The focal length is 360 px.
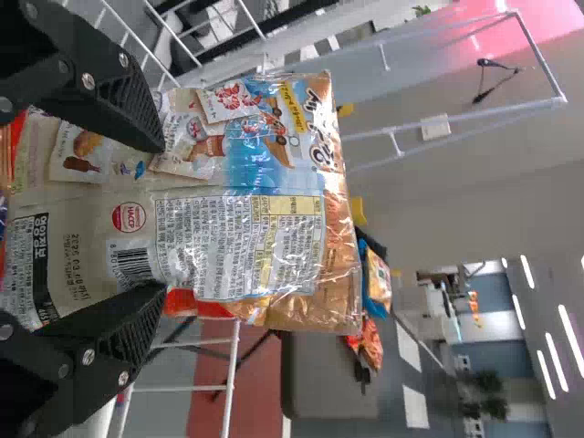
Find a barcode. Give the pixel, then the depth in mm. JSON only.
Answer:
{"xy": [135, 264], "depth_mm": 150}

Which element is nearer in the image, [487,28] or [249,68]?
[249,68]

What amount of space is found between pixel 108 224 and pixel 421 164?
148.2cm

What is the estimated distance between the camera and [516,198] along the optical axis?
4.711ft

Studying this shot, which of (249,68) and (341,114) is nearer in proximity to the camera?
(249,68)

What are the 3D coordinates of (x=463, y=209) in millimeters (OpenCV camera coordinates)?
(714, -32, 1534)

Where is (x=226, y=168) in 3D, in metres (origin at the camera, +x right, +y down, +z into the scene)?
(-0.029, -0.020, 0.150)

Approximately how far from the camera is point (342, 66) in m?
2.00

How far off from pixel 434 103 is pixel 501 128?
37.0 centimetres

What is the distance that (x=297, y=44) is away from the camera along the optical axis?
0.34 metres

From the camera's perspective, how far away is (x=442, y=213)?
1580 millimetres

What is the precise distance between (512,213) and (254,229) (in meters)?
1.65

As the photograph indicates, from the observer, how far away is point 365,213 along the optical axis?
5.457 ft

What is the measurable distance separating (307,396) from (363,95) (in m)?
1.52

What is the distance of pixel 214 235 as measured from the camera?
5.89 inches

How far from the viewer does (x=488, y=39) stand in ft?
5.19

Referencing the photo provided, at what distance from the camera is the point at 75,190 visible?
152 millimetres

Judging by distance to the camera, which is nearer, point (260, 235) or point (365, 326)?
point (260, 235)
